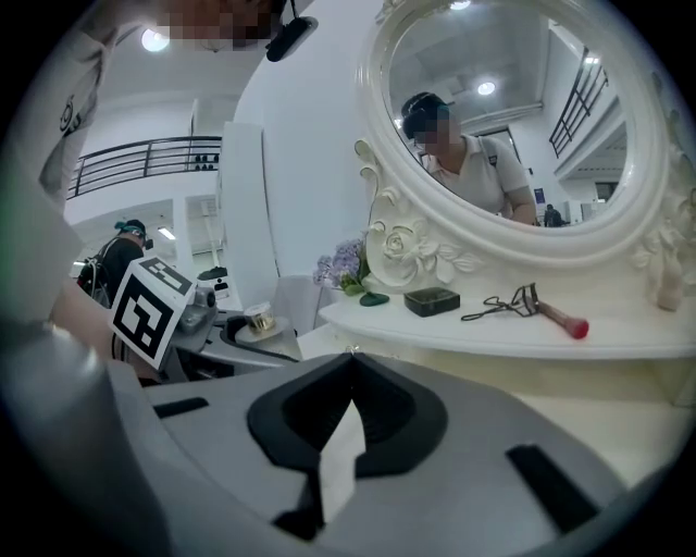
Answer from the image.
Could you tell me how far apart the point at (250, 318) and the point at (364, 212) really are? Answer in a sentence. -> A string stretched from the point at (250, 318) to the point at (364, 212) would measure 33.6 cm.
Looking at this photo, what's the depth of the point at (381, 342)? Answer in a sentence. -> The point at (381, 342) appears at a camera distance of 21.5 cm.
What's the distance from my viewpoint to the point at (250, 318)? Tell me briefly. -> The point at (250, 318) sits 15.3 cm from the camera.
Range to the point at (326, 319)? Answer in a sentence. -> In this image, the depth of the point at (326, 319) is roughly 27.4 cm.
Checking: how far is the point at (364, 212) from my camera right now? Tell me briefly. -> The camera depth at the point at (364, 212) is 38.7 cm.
